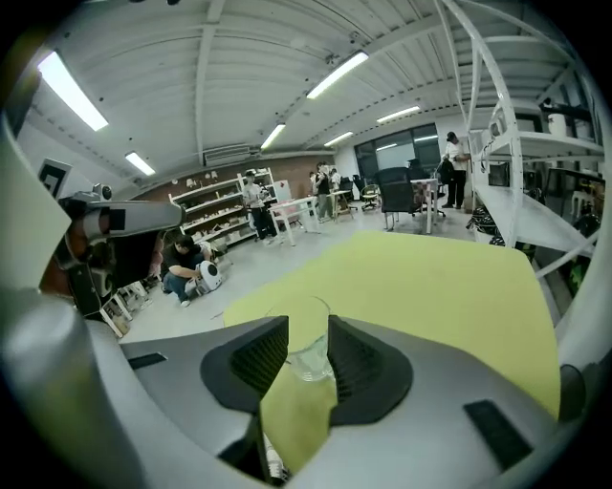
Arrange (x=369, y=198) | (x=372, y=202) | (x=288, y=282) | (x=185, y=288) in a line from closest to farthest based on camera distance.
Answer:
(x=288, y=282), (x=185, y=288), (x=369, y=198), (x=372, y=202)

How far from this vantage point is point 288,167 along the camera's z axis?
4757 mm

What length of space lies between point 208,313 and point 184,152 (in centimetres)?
370.0

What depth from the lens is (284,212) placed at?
7.983 feet

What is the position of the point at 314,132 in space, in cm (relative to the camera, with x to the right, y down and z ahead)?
(23.8, -370.5, 394.9)

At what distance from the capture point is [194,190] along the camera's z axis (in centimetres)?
304.3

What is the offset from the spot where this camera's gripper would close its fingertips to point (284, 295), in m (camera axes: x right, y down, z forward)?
(-0.051, 0.075, 0.259)

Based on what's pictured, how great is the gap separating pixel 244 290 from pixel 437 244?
1842 millimetres

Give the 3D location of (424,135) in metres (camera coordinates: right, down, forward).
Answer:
(3.680, -3.511, 3.095)

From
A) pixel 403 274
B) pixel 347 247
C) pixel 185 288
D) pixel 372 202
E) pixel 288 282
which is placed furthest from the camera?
pixel 372 202

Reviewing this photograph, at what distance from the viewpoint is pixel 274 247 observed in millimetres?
2911

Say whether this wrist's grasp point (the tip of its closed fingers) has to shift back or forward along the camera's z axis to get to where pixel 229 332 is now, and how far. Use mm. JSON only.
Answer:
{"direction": "back", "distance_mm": 48}

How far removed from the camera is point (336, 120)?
3411 mm

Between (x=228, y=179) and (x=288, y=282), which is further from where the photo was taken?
(x=228, y=179)

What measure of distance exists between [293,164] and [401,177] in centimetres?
426.0

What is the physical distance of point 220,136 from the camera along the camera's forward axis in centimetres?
257.8

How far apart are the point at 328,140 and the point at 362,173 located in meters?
1.824

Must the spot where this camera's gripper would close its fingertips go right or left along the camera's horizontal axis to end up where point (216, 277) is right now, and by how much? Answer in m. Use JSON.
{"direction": "left", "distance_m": 1.279}

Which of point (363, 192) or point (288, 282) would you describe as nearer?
point (288, 282)

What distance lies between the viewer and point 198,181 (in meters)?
3.169

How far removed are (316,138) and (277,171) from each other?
1.796m

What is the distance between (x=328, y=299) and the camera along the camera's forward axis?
1.024 ft

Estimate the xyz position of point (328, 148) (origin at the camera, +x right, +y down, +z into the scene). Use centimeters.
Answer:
(90.6, -410.7, 531.8)

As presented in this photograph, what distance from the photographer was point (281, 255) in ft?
7.987

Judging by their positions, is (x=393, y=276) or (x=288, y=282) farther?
(x=288, y=282)

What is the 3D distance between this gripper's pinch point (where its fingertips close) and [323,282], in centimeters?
27.5

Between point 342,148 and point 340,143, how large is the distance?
22.4cm
